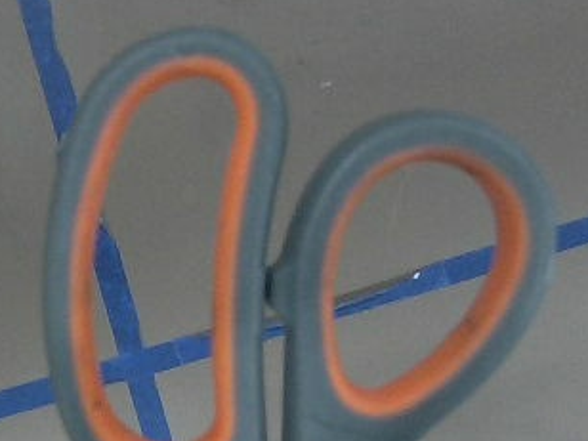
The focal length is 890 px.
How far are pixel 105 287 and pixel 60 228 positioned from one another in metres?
0.04

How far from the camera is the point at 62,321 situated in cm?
27.0

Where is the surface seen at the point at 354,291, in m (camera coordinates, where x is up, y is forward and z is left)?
(-0.026, 0.328, -0.022)

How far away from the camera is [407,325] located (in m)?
0.33

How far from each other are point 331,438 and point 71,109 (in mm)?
192

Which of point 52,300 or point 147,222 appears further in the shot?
point 147,222

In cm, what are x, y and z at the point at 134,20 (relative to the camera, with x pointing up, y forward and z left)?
(6.8, 30.1, 5.4)

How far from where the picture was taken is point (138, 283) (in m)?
0.31

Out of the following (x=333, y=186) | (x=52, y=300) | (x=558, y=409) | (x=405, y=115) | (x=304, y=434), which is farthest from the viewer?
(x=558, y=409)

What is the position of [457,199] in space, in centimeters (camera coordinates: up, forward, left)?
(0.7, 33.3, -5.9)

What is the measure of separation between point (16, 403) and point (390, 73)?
0.18 m

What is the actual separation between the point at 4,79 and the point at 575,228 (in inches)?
8.45

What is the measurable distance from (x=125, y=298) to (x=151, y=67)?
0.265 ft

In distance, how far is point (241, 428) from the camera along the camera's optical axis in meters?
0.14

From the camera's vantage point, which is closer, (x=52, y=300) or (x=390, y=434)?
(x=390, y=434)

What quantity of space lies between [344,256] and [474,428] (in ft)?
0.28

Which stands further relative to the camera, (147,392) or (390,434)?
(147,392)

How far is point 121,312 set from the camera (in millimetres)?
309

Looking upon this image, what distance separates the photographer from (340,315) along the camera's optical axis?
32.9 centimetres

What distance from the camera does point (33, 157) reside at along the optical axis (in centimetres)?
29.7

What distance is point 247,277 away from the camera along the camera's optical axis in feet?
0.47

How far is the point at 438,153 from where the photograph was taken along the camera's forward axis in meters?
0.30

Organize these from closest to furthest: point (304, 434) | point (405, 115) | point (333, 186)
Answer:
1. point (304, 434)
2. point (333, 186)
3. point (405, 115)
